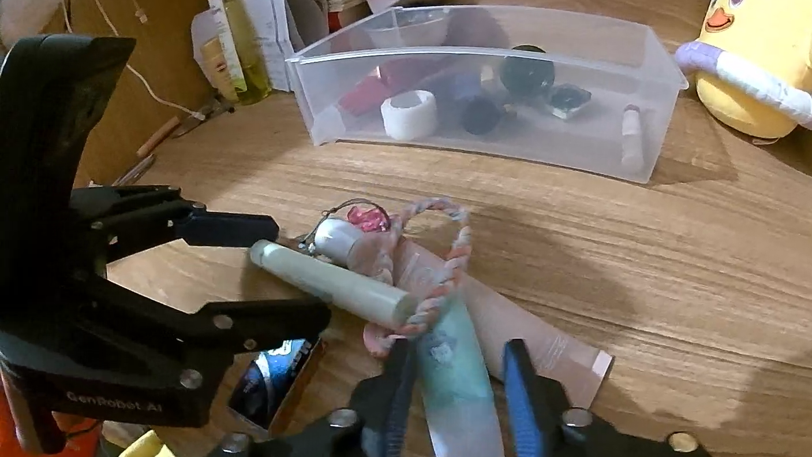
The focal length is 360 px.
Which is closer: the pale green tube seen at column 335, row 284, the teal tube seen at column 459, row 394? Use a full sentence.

Of the teal tube seen at column 459, row 394 and the pale green tube seen at column 335, row 284, the one nearer the lens is the teal tube.

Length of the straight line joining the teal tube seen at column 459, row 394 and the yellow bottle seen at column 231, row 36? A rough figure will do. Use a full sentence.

The teal tube seen at column 459, row 394 and the yellow bottle sit about 45 centimeters from each other.

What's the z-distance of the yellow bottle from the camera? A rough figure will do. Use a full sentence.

Looking through the camera, the yellow bottle is about 30 centimeters away.

